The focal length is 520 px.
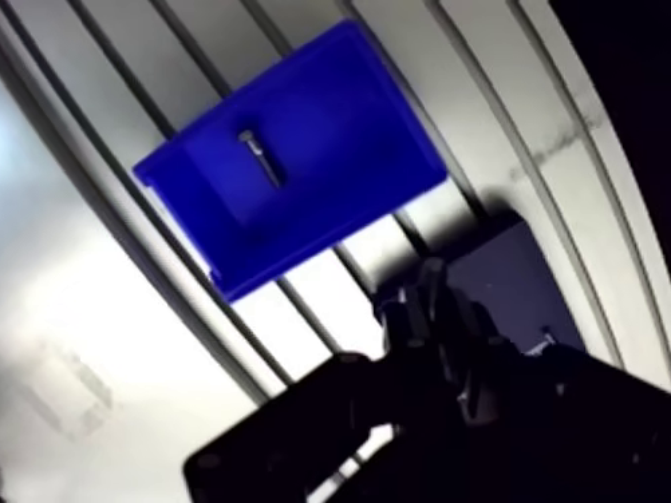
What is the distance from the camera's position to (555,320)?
0.383 meters

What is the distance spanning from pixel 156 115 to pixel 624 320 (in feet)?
1.351

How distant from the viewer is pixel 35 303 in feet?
1.242

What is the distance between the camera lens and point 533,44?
1.055 ft

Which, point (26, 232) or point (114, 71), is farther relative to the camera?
point (26, 232)

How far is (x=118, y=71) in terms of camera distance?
32.8cm

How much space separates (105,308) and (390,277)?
0.225 m

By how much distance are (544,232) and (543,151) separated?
0.204ft

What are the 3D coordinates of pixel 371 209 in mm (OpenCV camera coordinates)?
(20, -24, 289)

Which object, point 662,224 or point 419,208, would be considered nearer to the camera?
point 419,208

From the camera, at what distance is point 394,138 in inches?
13.30

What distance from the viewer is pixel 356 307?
0.387m

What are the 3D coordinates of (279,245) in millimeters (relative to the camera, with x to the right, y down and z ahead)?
(-36, -4, 332)

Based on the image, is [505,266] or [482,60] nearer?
[482,60]

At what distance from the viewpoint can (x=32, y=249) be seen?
36.2 cm

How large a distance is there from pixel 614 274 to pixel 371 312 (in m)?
0.203

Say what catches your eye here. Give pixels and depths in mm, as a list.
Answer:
- blue bin [352,126]: 337 mm

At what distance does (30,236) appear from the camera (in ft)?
1.173
